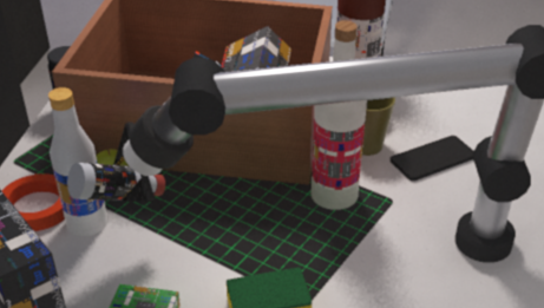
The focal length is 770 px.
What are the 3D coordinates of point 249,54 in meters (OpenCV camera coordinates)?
(-0.036, -0.162, 1.280)

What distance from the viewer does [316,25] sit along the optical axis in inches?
55.32

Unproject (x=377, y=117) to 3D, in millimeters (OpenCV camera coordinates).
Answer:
(173, -60, 1263)

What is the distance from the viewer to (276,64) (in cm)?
128.0

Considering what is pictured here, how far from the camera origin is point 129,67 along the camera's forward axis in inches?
60.07

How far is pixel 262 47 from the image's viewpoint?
49.76 inches

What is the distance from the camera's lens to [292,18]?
1405mm

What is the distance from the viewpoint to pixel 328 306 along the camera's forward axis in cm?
105.1

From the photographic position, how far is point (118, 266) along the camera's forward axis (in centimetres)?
111.5

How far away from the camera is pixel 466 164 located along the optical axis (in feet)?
4.28

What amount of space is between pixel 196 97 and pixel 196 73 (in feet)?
0.12

